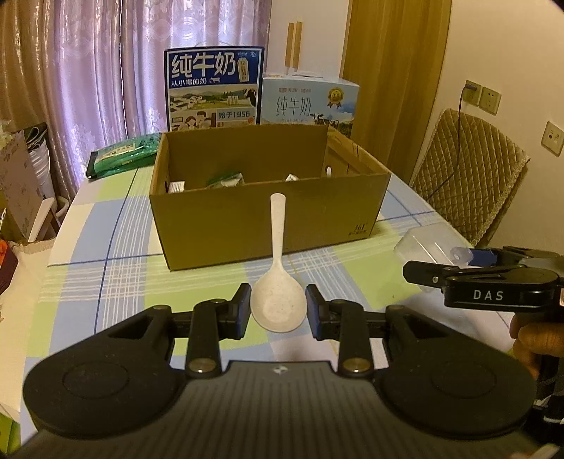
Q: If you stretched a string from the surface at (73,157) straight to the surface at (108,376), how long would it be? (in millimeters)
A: ~1754 millimeters.
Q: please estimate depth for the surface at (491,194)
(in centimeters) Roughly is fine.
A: ~70 centimeters.
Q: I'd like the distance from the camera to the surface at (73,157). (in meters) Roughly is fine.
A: ~1.21 meters.
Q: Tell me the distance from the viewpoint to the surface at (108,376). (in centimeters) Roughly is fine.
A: ~5 centimeters.
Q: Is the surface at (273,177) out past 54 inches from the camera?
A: No.
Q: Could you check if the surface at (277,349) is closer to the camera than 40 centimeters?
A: Yes.
